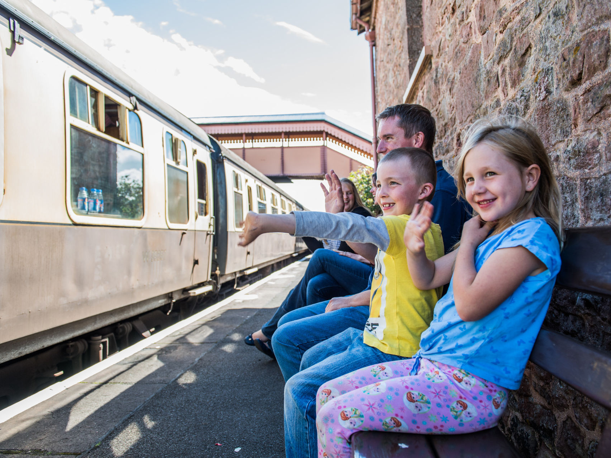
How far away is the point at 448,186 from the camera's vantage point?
1856mm

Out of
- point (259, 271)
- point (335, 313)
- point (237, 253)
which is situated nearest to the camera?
point (335, 313)

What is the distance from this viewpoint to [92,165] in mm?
3547

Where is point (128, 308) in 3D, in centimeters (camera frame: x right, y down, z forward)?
(-186, 84, 420)

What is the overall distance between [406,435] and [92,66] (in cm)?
400

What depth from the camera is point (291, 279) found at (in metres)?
8.60

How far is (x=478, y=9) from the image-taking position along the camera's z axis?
2.81 m

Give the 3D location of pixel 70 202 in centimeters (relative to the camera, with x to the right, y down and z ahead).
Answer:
(-188, -21, 322)

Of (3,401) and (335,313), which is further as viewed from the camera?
(3,401)

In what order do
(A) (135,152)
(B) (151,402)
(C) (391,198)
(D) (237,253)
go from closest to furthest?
(C) (391,198) → (B) (151,402) → (A) (135,152) → (D) (237,253)

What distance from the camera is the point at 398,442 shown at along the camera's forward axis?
1099mm

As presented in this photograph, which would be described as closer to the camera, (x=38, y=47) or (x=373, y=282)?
(x=373, y=282)

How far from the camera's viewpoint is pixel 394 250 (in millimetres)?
1399

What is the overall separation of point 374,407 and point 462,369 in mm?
279

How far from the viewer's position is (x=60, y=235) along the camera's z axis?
10.2ft

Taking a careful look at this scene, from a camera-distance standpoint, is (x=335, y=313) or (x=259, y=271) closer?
(x=335, y=313)

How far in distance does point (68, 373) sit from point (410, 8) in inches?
233

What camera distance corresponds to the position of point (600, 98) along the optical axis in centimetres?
144

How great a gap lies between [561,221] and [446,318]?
0.48m

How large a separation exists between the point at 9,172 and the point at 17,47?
2.97 feet

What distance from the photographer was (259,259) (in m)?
10.2

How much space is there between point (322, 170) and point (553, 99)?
1885cm

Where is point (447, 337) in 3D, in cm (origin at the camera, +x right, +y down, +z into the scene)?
(44, 34, 121)
